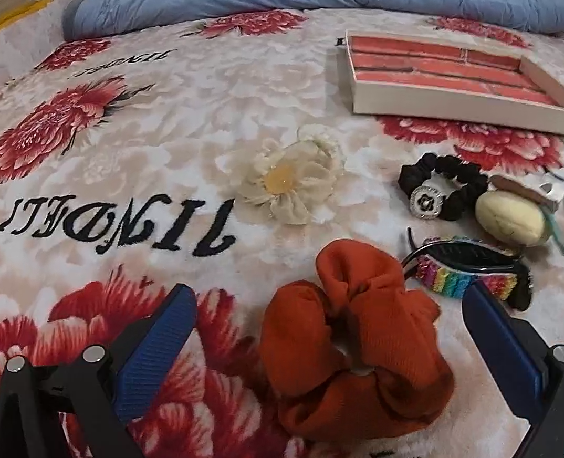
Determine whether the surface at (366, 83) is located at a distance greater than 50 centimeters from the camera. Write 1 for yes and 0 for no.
0

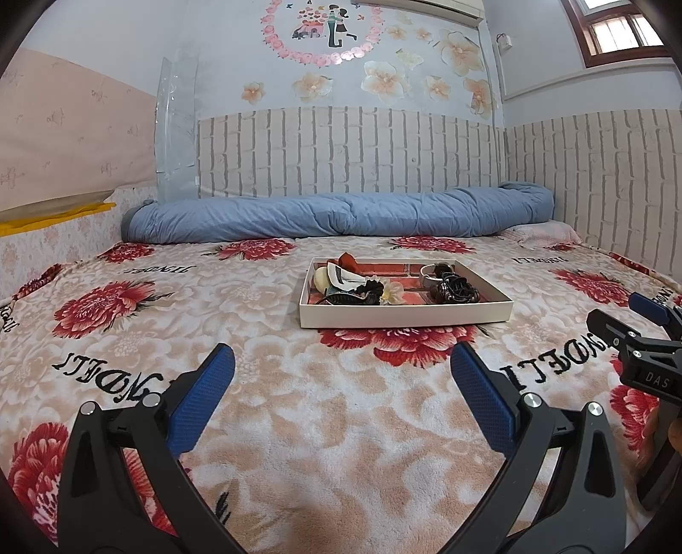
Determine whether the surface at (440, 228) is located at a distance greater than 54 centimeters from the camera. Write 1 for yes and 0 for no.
1

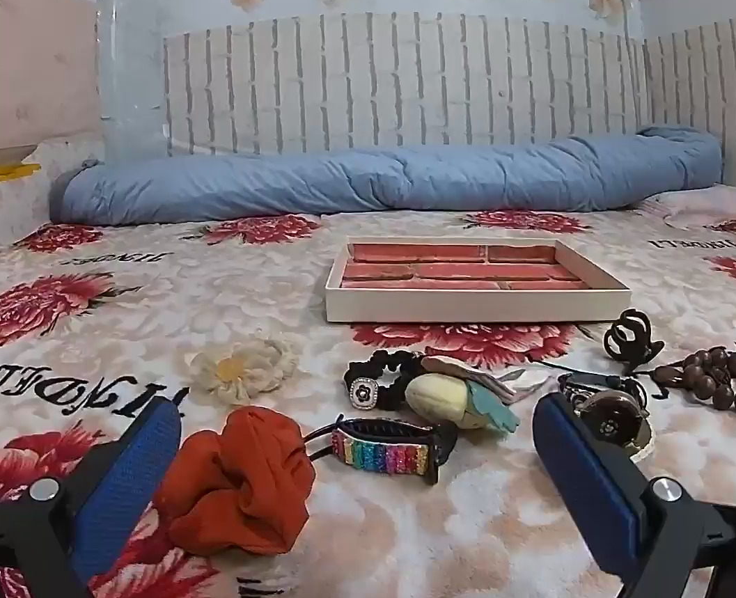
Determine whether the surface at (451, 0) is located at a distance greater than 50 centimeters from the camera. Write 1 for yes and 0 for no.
1

